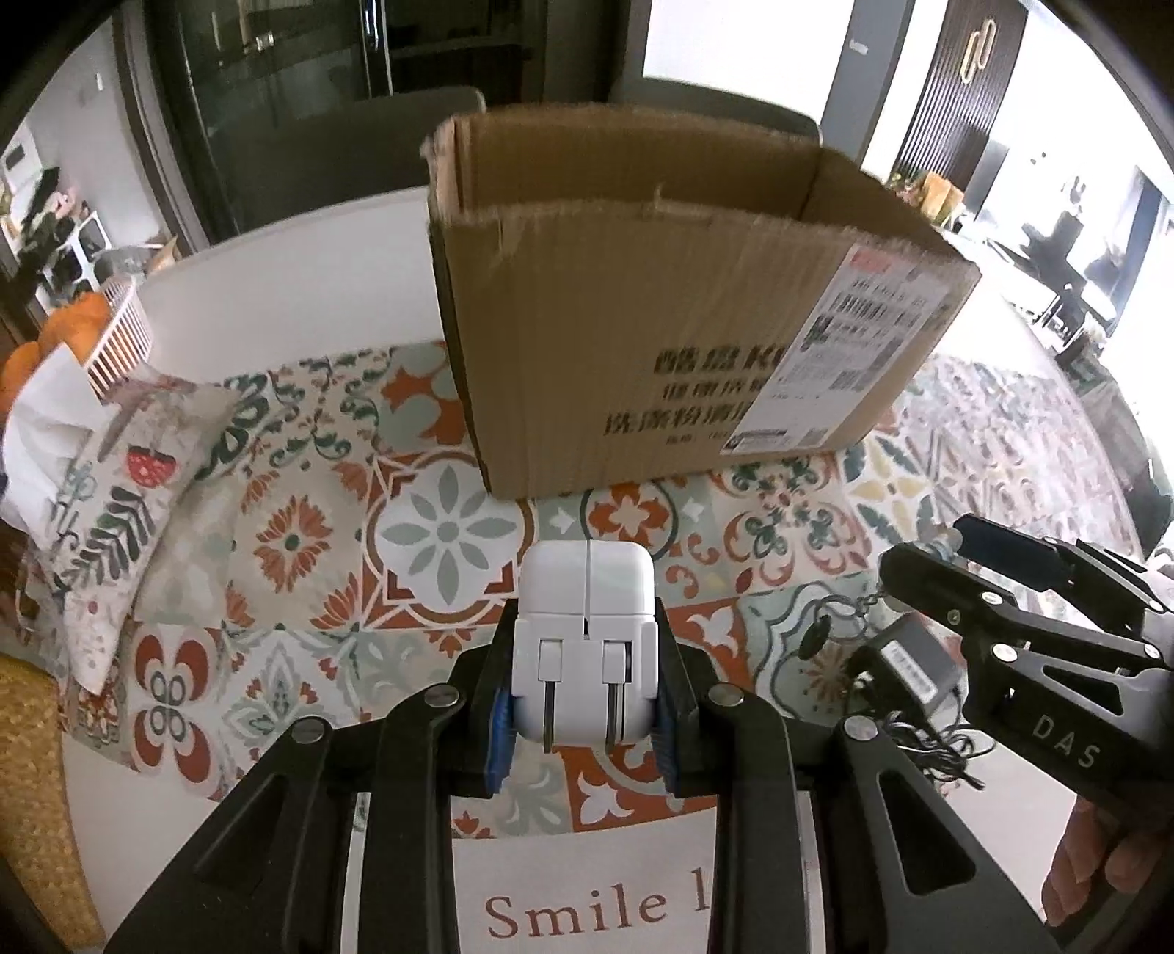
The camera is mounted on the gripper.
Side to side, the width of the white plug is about 2.8 centimetres.
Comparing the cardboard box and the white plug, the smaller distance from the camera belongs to the white plug.
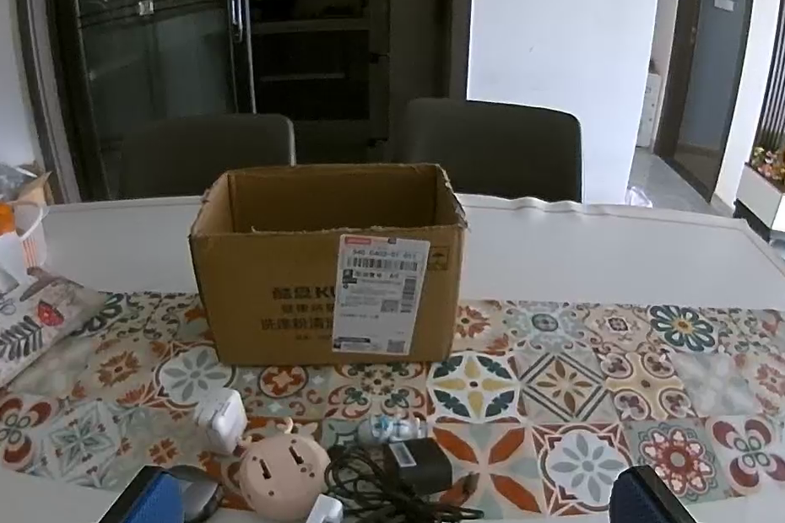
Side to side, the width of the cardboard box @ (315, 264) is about 23.5 centimetres.
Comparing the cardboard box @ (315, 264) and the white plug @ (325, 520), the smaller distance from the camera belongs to the white plug.
